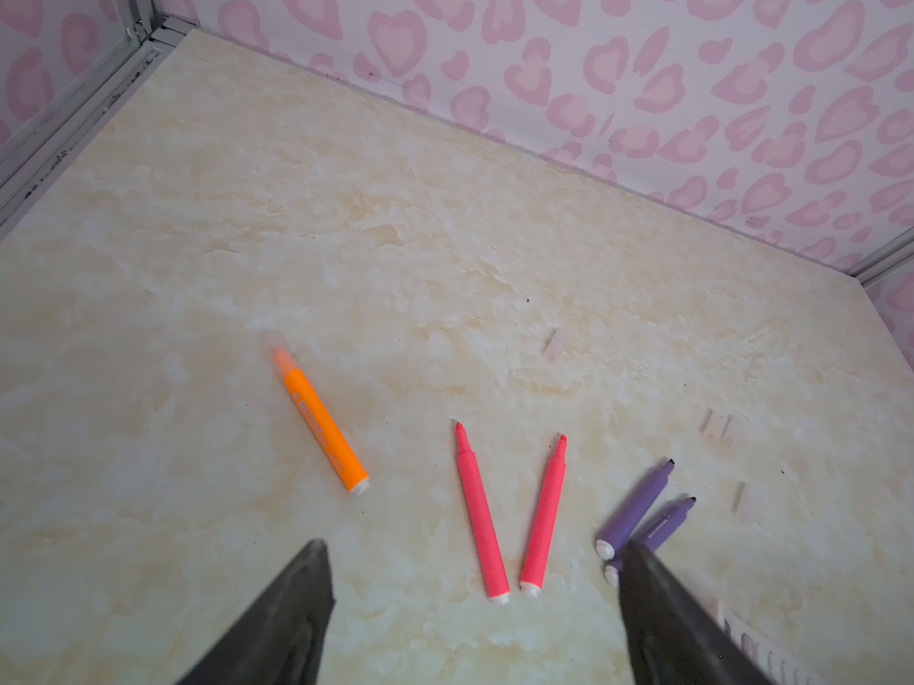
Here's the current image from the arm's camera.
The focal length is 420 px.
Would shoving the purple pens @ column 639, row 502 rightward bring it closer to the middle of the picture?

no

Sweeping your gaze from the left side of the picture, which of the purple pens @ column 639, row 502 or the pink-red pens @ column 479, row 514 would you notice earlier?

the pink-red pens

